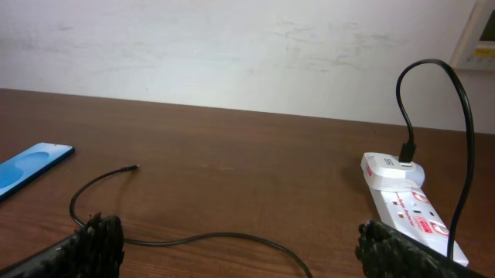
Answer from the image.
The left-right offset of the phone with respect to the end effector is 34.4cm left.
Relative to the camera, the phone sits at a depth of 38.3cm.
